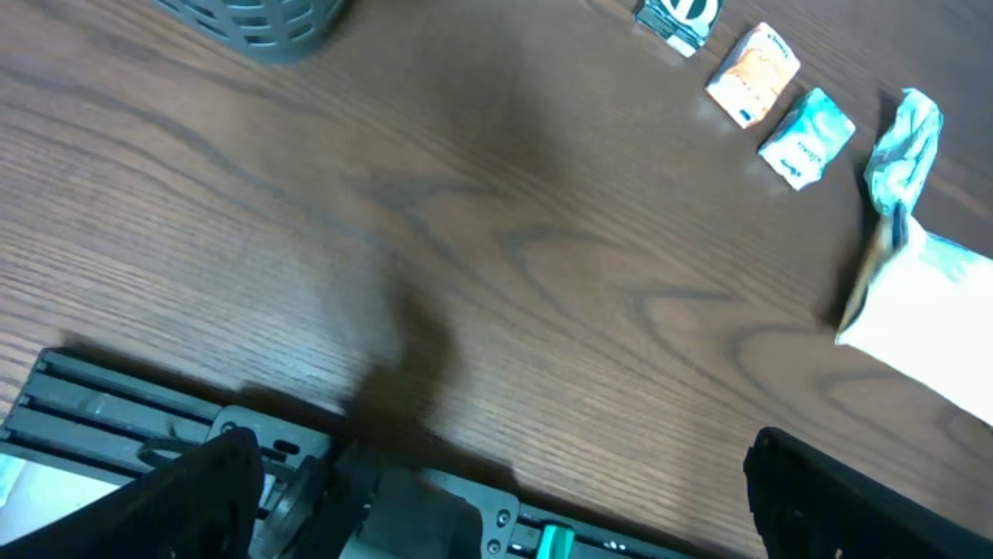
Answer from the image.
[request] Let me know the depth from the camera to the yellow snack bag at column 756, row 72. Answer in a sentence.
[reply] The yellow snack bag at column 756, row 72 sits 42.4 cm from the camera.
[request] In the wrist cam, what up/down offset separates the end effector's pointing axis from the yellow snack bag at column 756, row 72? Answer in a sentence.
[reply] In the eye-in-hand camera, the up/down gap between the gripper's aim and the yellow snack bag at column 756, row 72 is 4.5 cm up.
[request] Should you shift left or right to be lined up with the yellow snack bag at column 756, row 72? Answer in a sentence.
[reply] In the photo, the yellow snack bag at column 756, row 72 is found to the right of the gripper.
